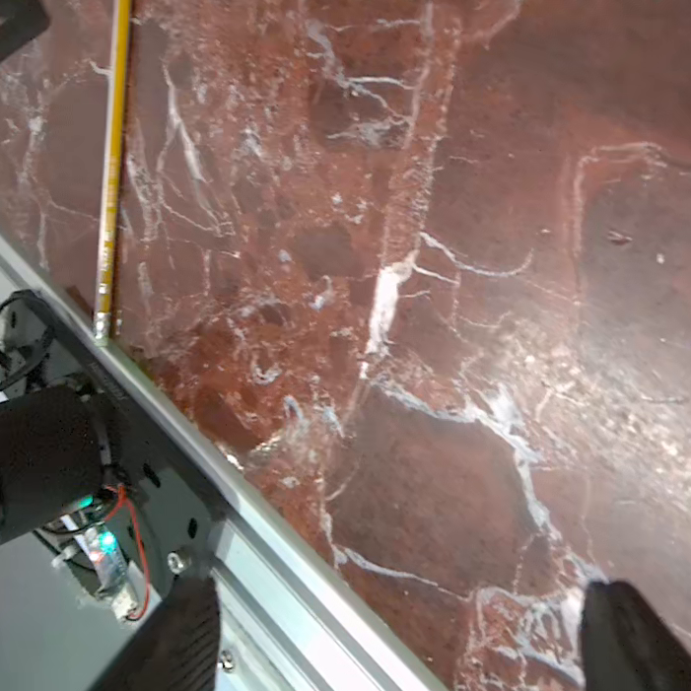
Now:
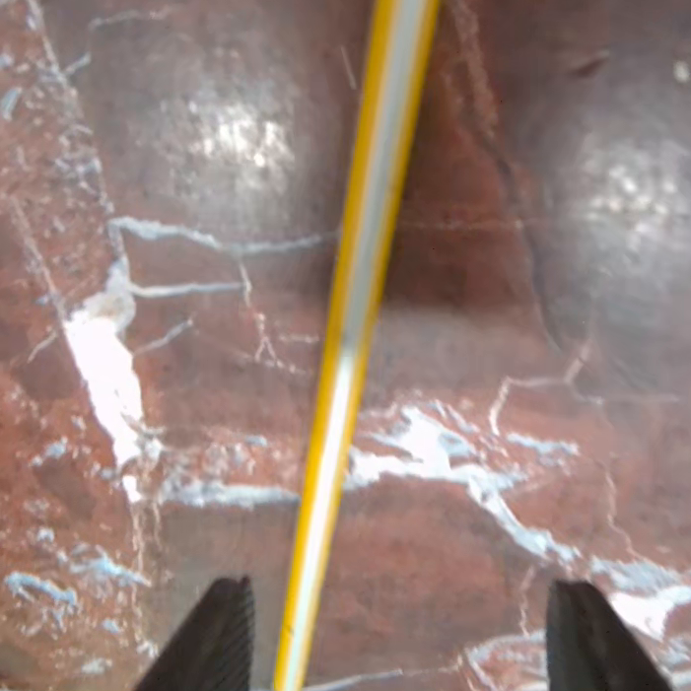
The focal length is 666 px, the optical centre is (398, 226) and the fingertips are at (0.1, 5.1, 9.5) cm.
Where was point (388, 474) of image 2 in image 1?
[479, 421]
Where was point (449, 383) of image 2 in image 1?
[524, 379]
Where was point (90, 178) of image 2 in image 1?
[421, 212]
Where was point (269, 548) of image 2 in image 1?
[407, 441]
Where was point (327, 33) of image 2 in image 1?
[529, 189]
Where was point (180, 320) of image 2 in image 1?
[424, 288]
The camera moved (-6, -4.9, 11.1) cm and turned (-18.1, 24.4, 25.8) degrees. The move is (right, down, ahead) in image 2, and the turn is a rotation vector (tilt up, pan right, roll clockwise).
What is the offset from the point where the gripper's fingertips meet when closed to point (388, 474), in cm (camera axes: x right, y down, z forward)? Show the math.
In image 1: (479, 421)
Lens distortion: small
Without the rotation = (479, 421) rotated by (18.1, -24.4, -25.8) degrees = (228, 221)
Shift in y = 221 - 474 = -253 px
Pixels from centre = 221 - 226 = -5 px
Depth = (focal length * move down - pixels from centre * move ahead) / shift = (666 * (-4.9) - (-5) * 11.1) / (-253) = (-3263.4 - (-55.5)) / (-253) = -3207.9 / (-253) = 12.7 cm
Right of the camera ~ -0.2 cm
Down from the camera ~ 4.4 cm
From the fingertips = (right, down, depth) - fingertips = (-0.2, 4.4, 12.7) - (0.1, 5.1, 9.5) = (-0.3, -0.7, 3.2) cm
Between the fingers? no
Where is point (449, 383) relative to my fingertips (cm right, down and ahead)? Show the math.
In image 1: (524, 379)
Lens distortion: small
Without the rotation = (524, 379) rotated by (18.1, -24.4, -25.8) degrees = (250, 165)
Shift in y = 165 - 383 = -218 px
Pixels from centre = 165 - 226 = -61 px
Depth = (focal length * move down - pixels from centre * move ahead) / shift = (666 * (-4.9) - (-61) * 11.1) / (-218) = (-3263.4 - (-677.1)) / (-218) = -2586.3 / (-218) = 11.9 cm
Right of the camera ~ 0.9 cm
Down from the camera ~ 2.6 cm
From the fingertips = (right, down, depth) - fingertips = (0.9, 2.6, 11.9) - (0.1, 5.1, 9.5) = (0.8, -2.5, 2.4) cm
Between the fingers? no
